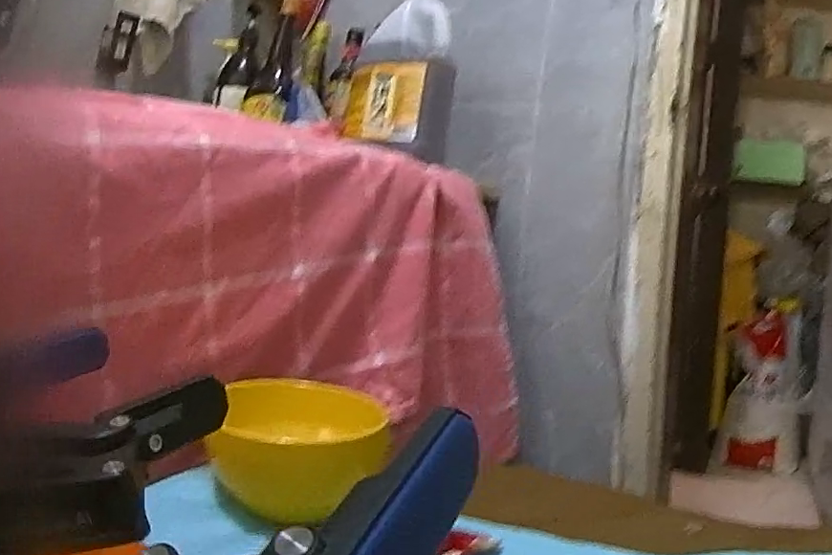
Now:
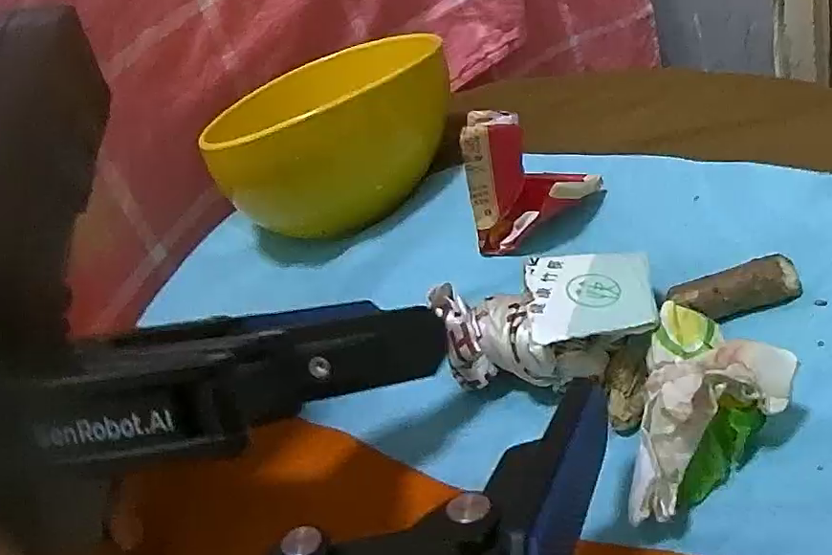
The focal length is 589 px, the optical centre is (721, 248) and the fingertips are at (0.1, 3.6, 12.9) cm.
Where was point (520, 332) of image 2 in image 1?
out of view
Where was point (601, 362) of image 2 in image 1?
out of view
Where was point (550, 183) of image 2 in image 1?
[467, 537]
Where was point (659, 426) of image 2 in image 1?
out of view
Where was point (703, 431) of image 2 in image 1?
out of view
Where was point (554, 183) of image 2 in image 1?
[469, 537]
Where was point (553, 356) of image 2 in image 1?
out of view
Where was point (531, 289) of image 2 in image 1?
out of view
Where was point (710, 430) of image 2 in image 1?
out of view
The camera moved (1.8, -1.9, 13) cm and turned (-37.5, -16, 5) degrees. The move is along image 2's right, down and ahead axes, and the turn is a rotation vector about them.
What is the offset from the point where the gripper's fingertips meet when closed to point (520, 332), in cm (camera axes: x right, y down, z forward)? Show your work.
Match in image 1: out of view, so can't triangulate
Estimated depth ≈ 14.8 cm
Right of the camera ≈ -5.3 cm
Down from the camera ≈ 2.2 cm
From the fingertips = (right, down, depth) - fingertips = (-5.3, 2.2, 14.8) - (0.1, 3.6, 12.9) = (-5.4, -1.4, 1.9) cm
Between the fingers? no
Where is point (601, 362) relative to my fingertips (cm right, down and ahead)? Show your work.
Match in image 1: out of view, so can't triangulate
Estimated depth ≈ 15.2 cm
Right of the camera = (x - centre x) · depth / focal length = (601 - 721) · 15.2 / 589 = -3.1 cm
Down from the camera = (y - centre y) · depth / focal length = (362 - 248) · 15.2 / 589 = 2.9 cm
From the fingertips = (right, down, depth) - fingertips = (-3.1, 2.9, 15.2) - (0.1, 3.6, 12.9) = (-3.2, -0.7, 2.3) cm
Between the fingers? no
